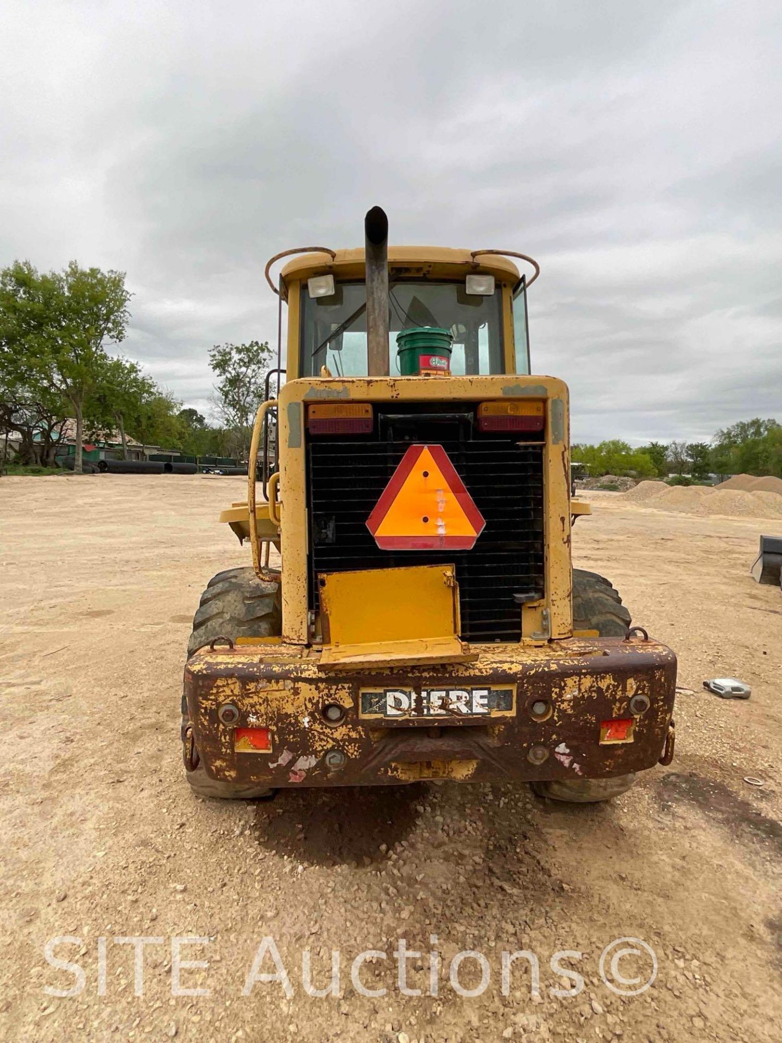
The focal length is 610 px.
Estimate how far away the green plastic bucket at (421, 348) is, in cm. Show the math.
Edges: (397, 352), (452, 352)
Real size: about 28.7 cm
Size in the image = 452 - 397 = 55 px
Depth = focal length * real size / size in the image = 610 * 28.7 / 55 = 318.3 cm
